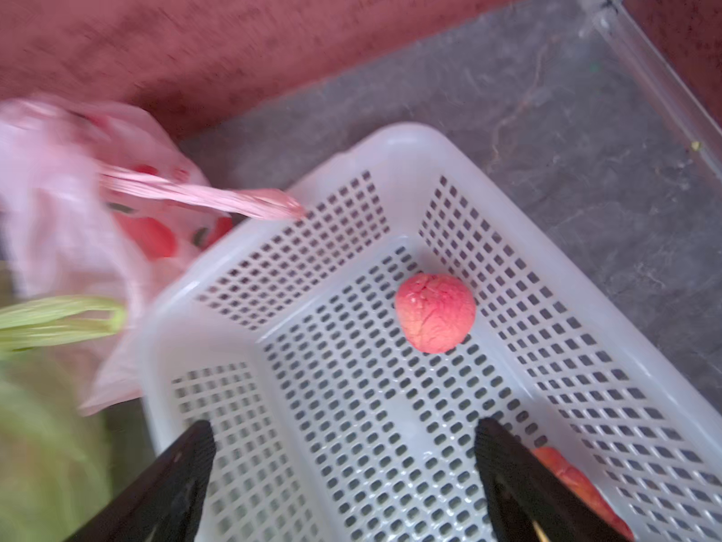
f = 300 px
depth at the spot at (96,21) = 26.6 centimeters
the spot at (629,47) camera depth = 34.8 centimeters
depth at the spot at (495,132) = 32.2 centimeters
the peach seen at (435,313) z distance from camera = 22.4 centimeters
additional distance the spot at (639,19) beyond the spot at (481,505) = 11.2 centimeters
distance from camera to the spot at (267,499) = 21.4 centimeters
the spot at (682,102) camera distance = 33.0 centimeters
